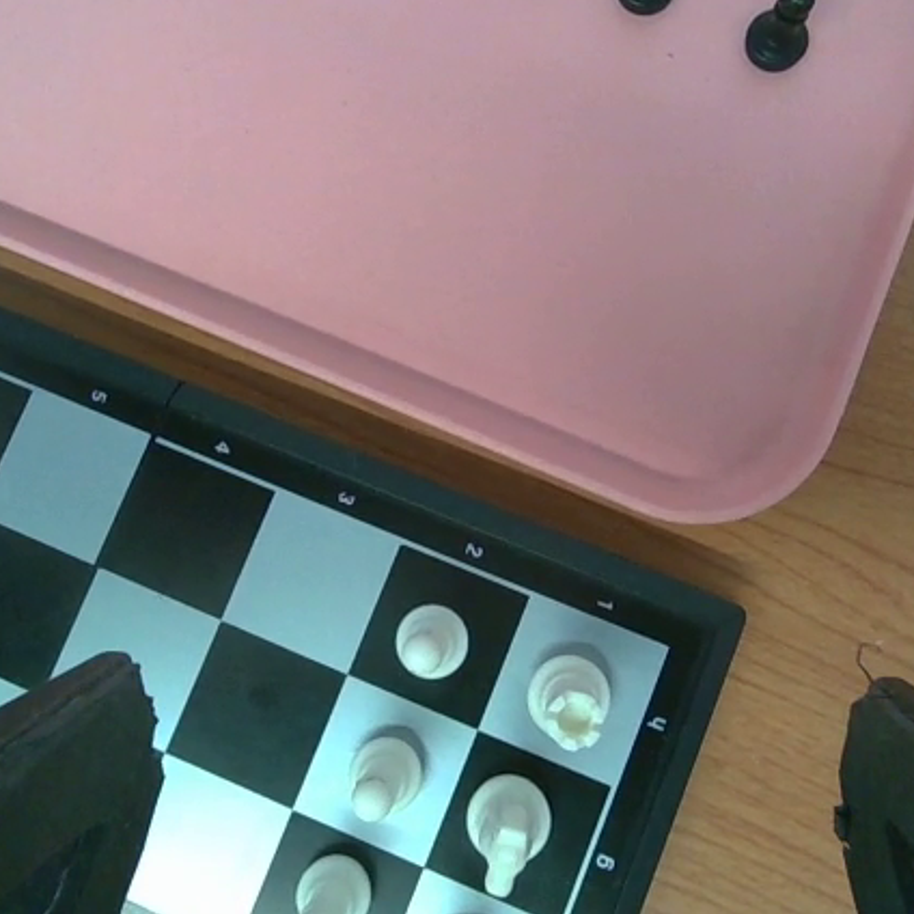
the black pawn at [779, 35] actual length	2.1 cm.
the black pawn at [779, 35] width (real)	1.4 cm.
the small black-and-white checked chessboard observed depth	19.7 cm.
